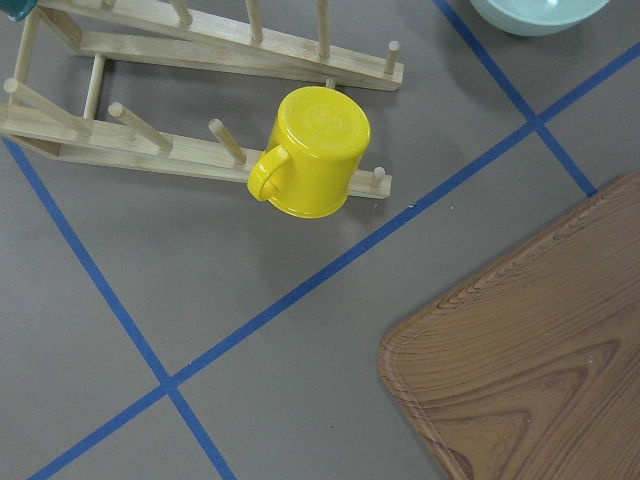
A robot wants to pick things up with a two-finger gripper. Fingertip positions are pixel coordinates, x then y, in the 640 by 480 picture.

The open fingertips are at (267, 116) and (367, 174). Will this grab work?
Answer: Yes

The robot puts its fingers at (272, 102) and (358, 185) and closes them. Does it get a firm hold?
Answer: Yes

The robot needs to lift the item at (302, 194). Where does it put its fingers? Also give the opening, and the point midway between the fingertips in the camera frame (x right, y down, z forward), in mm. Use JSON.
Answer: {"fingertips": [[264, 112], [364, 182]], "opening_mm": 88, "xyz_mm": [-4, -68, 332]}

